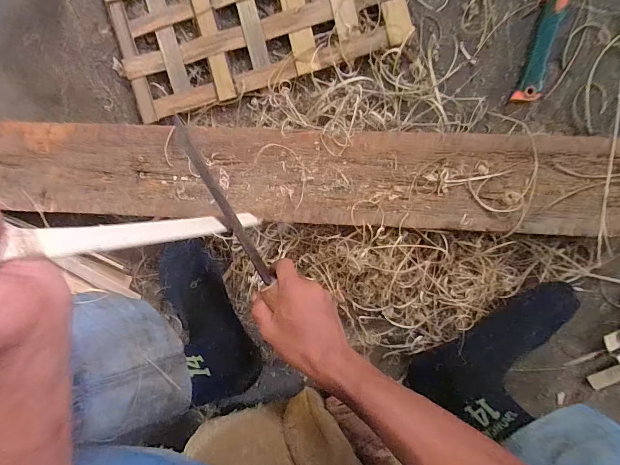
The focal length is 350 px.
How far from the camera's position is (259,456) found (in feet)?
1.299

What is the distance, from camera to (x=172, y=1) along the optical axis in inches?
16.84

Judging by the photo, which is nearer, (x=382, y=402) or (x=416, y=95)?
(x=382, y=402)

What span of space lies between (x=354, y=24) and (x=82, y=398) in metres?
0.478

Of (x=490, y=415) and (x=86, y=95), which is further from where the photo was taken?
(x=86, y=95)

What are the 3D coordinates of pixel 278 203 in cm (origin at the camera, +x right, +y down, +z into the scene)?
(-4.0, -3.5, 42.5)

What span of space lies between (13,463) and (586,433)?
44.7 cm

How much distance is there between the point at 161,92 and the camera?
44.6 cm

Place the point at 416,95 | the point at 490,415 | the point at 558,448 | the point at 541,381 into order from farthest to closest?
the point at 541,381, the point at 416,95, the point at 490,415, the point at 558,448

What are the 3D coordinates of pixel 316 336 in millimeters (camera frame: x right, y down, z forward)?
(5, 98, 334)

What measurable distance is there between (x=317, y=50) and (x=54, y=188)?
0.370 metres

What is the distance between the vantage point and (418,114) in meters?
0.444

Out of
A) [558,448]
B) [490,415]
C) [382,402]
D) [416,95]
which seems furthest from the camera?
[416,95]

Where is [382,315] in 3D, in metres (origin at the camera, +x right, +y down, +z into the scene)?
(0.097, 0.114, 0.489)

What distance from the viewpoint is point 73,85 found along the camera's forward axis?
17.71 inches

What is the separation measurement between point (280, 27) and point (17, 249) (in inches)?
14.93

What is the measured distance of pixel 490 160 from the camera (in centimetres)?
41.4

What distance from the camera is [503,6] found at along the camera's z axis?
1.404 ft

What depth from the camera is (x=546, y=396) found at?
20.39 inches

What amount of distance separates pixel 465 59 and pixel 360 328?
0.370 m

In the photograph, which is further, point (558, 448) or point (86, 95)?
point (86, 95)

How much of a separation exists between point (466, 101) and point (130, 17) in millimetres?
432

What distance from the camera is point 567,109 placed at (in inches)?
17.54
